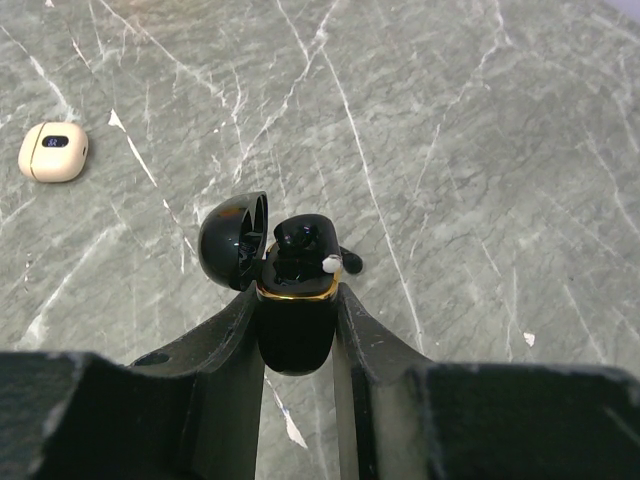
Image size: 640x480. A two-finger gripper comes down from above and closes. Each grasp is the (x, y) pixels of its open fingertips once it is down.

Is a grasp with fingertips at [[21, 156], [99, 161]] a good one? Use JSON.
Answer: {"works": true}

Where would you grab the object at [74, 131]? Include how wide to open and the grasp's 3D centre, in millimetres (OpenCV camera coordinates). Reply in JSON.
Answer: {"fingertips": [[11, 158], [108, 158]], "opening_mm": 76, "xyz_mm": [-211, -69, 317]}

